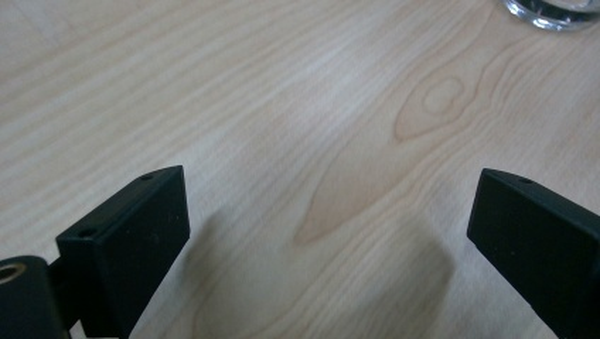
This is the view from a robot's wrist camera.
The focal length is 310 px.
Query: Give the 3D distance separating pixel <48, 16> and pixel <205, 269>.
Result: About 5.7 inches
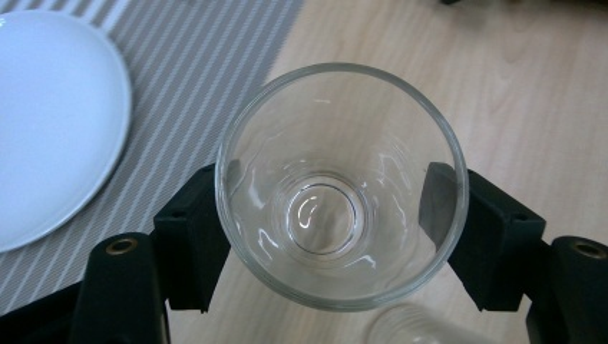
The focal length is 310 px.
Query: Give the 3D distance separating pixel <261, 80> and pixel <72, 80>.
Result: About 6.4 inches
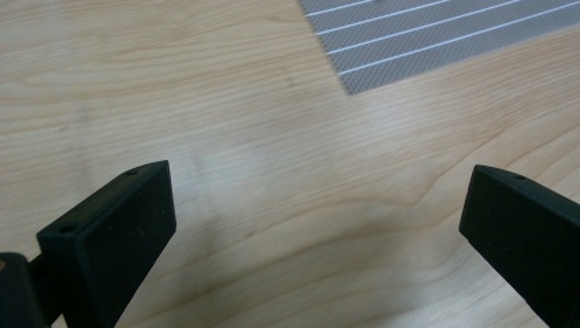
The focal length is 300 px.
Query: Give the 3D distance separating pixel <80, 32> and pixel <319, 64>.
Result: About 4.6 inches
